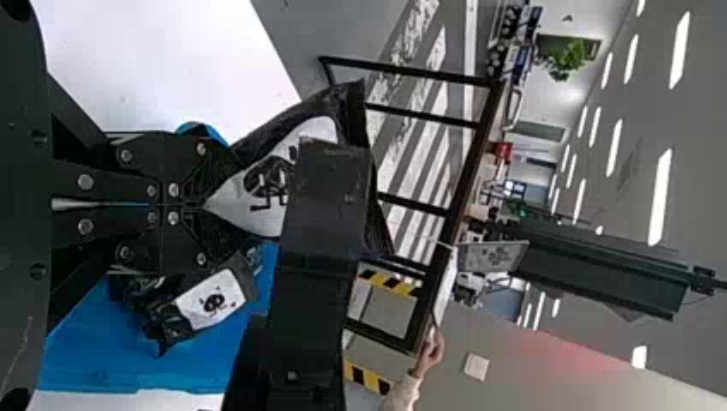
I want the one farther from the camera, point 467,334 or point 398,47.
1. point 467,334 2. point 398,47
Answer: 2.
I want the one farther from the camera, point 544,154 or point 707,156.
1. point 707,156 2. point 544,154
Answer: 2.
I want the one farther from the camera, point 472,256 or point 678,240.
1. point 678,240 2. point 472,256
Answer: 1.
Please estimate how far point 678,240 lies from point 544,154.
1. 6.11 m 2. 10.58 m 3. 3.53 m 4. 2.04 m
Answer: 1.
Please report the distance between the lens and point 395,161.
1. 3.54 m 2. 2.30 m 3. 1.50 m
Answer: 1.
